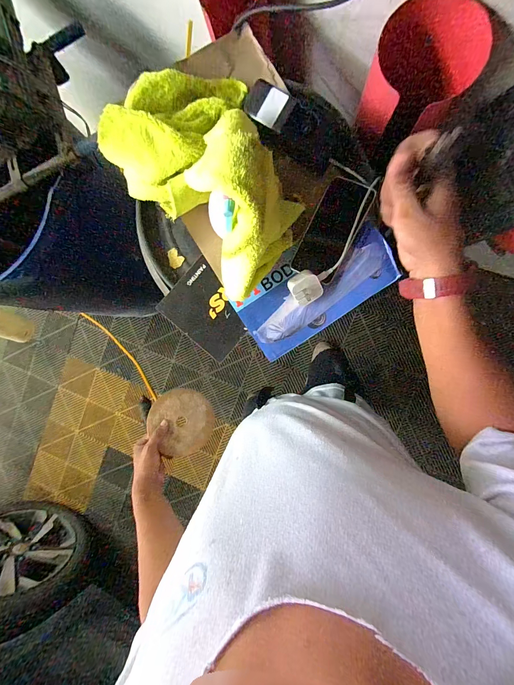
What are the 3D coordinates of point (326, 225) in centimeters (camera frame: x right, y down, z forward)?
(11.9, -19.9, 49.9)

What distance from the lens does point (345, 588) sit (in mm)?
191

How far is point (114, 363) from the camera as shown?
65.33 inches

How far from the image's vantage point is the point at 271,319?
50.9 centimetres

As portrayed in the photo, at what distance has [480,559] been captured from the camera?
7.20 inches

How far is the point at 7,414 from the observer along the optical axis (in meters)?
1.68

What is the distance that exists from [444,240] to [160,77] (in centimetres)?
45.8

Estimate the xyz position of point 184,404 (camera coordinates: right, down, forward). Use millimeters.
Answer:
(-168, 143, 676)

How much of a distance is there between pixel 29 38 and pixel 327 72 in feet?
2.28

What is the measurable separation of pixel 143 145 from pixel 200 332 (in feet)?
3.92

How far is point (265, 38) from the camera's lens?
53.2 centimetres

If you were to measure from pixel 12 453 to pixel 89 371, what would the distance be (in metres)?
0.68

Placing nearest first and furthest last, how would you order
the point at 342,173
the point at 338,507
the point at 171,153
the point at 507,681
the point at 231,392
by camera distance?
the point at 507,681 < the point at 338,507 < the point at 171,153 < the point at 342,173 < the point at 231,392

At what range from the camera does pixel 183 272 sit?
54.6 cm

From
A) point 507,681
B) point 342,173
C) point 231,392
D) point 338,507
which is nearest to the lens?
point 507,681

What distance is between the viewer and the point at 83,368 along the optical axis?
1648 mm

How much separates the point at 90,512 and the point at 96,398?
637mm

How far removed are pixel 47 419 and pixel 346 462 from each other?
1857 mm

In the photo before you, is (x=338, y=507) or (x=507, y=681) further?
(x=338, y=507)

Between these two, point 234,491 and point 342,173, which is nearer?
point 234,491

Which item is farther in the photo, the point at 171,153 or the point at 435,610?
the point at 171,153

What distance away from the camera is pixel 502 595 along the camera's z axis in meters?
0.17

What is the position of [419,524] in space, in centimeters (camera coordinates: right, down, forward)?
(11.8, 13.2, 21.3)
